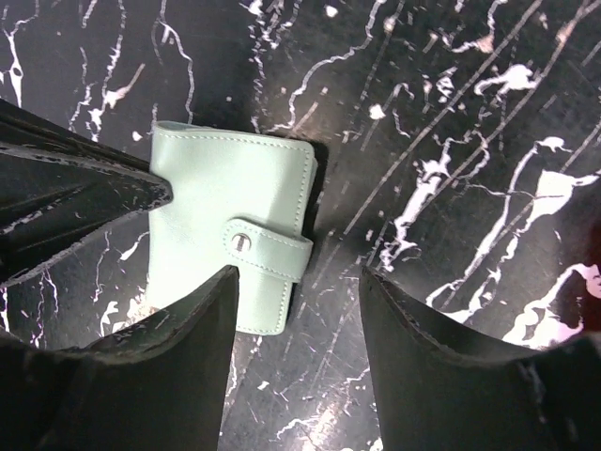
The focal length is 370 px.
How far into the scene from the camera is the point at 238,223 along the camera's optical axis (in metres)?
0.18

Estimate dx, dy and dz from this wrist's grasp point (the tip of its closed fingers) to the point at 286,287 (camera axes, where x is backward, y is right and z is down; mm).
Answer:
(-41, -7, 10)

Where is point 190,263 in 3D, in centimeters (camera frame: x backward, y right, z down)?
(-19.1, -5.9, 1.8)

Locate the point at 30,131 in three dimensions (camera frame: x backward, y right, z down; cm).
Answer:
(-13.8, -10.4, -3.7)

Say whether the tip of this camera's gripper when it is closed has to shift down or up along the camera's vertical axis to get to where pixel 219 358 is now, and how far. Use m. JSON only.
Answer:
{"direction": "down", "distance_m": 0.020}

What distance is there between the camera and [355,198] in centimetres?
17.7

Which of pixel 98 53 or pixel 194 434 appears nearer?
pixel 194 434

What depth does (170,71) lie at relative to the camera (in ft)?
0.64

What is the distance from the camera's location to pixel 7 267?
0.477 ft

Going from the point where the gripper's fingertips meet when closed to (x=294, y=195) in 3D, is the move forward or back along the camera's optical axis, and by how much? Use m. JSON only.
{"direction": "forward", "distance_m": 0.025}

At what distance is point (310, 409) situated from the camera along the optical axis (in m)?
0.21

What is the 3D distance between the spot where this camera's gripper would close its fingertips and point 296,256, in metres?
0.03

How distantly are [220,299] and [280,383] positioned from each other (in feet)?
0.40

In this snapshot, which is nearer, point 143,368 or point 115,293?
point 143,368

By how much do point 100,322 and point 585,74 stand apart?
11.87 inches

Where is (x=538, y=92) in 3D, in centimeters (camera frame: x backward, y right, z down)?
(-14.3, 9.2, -5.4)

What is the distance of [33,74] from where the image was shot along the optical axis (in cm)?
22.5

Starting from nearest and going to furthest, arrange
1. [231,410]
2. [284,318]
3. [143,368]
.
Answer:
[143,368] < [284,318] < [231,410]

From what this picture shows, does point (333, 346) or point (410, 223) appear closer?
point (410, 223)

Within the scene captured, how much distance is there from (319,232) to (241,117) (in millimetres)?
70

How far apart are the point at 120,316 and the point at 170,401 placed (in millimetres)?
200

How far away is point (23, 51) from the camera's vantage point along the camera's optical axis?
223 millimetres

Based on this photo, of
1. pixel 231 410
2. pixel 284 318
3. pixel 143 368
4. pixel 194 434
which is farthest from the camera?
pixel 231 410

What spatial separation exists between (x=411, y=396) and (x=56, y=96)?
0.26 metres

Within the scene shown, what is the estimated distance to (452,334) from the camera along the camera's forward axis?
0.08m

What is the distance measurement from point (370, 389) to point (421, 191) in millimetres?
109

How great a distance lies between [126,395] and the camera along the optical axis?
0.180 feet
